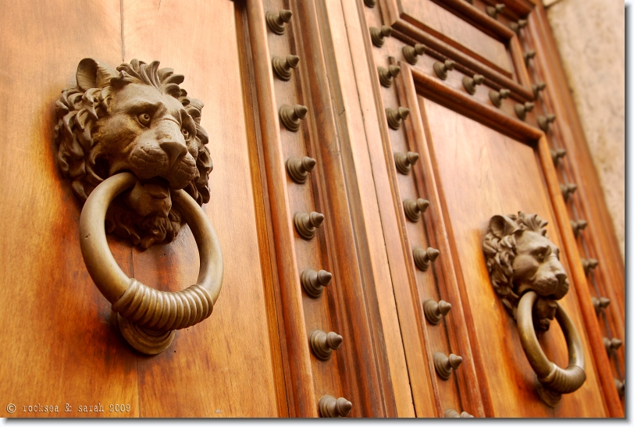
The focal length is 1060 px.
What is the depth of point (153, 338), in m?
1.000
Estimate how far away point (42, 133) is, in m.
1.035
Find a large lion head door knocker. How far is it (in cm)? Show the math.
Location: (140, 187)
Opposite edges: (116, 70), (168, 344)
Span in pixels = sqrt((168 - 116)**2 + (344 - 70)**2) = 279 px
True span ~ 27.0 cm
Depth = focal length * true span / span in pixels = 1060 * 27.0 / 279 = 102.6 cm
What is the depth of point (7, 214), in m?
0.982
